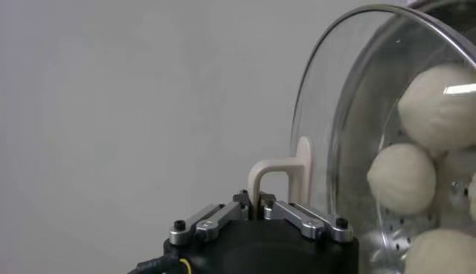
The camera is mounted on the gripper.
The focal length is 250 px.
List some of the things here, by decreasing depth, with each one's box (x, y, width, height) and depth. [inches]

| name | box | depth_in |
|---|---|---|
| white steamed bun | [367, 144, 69, 70] | 10.1 |
| white steamed bun | [398, 64, 78, 89] | 8.0 |
| white steamed bun | [405, 229, 71, 45] | 7.8 |

